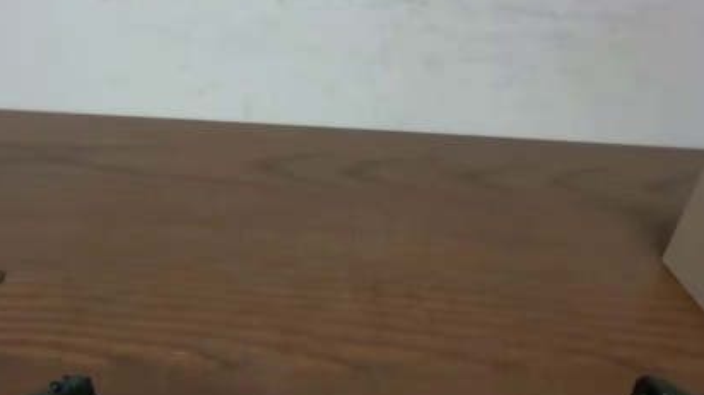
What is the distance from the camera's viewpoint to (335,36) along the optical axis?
0.563 meters

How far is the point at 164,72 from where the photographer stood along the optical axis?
1.876 ft

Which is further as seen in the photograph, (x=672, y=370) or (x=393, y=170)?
(x=393, y=170)

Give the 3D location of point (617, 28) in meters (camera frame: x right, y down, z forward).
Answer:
(0.275, -0.175, 0.575)

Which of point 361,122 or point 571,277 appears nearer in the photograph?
point 571,277

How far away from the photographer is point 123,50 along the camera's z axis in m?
0.557

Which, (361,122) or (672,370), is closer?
(672,370)

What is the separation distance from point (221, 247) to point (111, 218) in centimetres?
9.5

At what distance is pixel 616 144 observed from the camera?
0.647m

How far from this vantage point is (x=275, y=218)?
17.82 inches

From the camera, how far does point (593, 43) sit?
1.910ft

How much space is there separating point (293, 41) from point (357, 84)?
0.080 meters

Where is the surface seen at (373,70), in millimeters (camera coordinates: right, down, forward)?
(22, -132, 583)

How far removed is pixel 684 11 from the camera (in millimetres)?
570

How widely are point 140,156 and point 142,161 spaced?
1.2 cm

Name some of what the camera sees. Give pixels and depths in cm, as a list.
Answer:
- white wall [349,4]: 54.7 cm

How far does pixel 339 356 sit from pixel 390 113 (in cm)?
34.0

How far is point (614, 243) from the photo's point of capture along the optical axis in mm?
464
